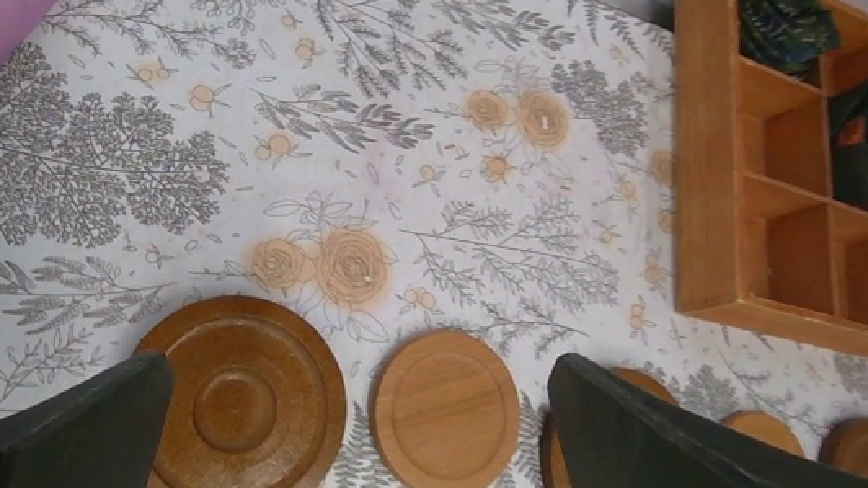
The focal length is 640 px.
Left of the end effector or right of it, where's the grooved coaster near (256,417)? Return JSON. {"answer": "left"}
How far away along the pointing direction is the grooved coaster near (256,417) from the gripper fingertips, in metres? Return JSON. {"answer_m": 0.068}
